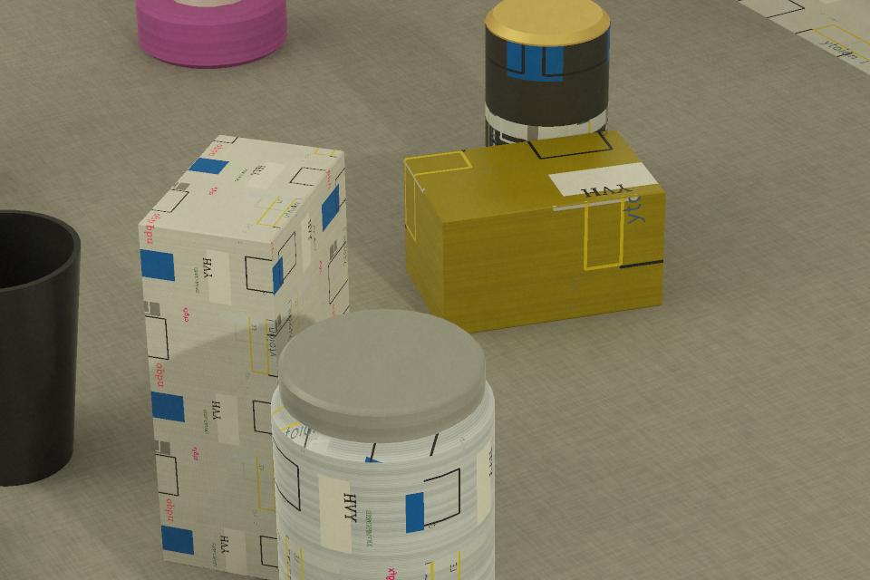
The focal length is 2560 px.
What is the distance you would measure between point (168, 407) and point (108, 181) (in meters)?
0.39

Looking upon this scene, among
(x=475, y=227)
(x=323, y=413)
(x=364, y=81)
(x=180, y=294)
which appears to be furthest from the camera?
(x=364, y=81)

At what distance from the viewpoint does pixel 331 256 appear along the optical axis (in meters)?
1.11

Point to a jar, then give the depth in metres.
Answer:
[384,450], 0.954 metres

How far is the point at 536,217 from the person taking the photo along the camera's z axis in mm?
1278

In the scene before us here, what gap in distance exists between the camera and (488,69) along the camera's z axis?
1359 mm

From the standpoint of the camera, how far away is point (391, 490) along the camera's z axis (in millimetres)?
959

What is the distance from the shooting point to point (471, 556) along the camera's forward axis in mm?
993

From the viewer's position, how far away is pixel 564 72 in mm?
1334

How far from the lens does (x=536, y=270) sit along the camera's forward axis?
50.91 inches

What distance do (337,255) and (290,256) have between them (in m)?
0.06

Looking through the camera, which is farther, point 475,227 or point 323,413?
point 475,227

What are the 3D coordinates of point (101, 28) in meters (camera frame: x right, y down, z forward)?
(-0.215, -0.169, 1.651)

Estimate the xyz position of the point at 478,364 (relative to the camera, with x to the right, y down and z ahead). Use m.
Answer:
(0.016, 0.028, 0.976)

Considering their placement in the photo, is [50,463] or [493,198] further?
[493,198]

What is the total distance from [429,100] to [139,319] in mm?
304

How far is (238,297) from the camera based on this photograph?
1.05m

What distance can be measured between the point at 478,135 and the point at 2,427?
1.431 feet
